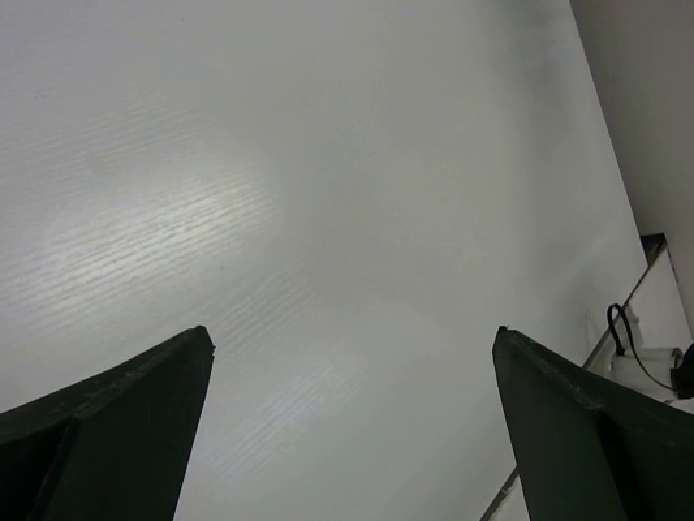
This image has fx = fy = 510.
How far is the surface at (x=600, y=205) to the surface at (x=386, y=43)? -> ~16.8 inches
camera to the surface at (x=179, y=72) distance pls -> ~13.0 inches
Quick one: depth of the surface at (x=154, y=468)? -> ~4.4 inches
